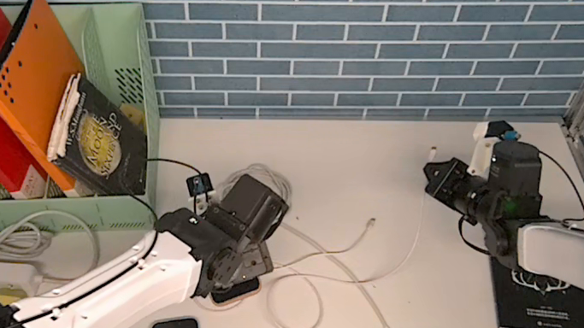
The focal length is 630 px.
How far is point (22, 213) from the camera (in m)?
1.002
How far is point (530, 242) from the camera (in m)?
0.733
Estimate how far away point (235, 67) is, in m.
1.167
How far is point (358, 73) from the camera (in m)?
1.177
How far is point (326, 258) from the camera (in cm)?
103.1
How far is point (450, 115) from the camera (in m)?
1.269
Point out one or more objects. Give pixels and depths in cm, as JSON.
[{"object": "Moon and Sixpence book", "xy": [98, 149], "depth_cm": 99.6}, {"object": "power strip white cord", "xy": [5, 239], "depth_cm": 100.9}, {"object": "orange folder", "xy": [30, 85], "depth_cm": 95.4}]
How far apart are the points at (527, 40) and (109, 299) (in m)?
0.924
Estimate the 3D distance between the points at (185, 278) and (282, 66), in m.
0.664
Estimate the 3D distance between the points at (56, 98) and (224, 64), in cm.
33.1
